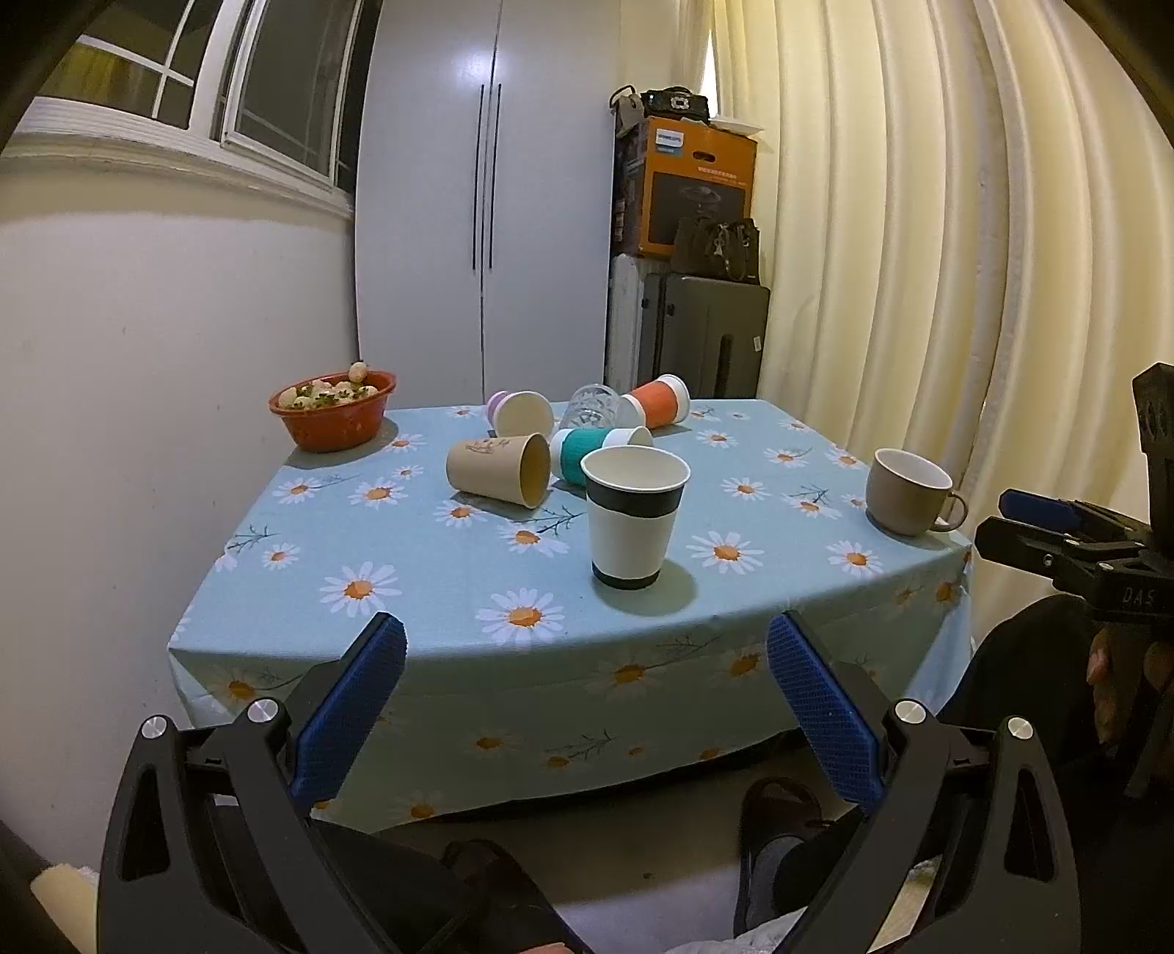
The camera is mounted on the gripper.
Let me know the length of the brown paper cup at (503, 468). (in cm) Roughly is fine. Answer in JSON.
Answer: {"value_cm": 10}
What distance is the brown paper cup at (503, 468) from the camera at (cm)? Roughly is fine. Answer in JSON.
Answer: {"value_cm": 40}
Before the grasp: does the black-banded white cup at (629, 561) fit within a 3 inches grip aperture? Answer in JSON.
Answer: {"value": true}
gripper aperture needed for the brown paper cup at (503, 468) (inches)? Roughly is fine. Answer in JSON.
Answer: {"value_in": 2}
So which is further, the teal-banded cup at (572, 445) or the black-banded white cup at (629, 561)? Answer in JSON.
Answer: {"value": "teal-banded cup"}
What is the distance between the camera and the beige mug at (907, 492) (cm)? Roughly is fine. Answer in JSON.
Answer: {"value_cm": 38}
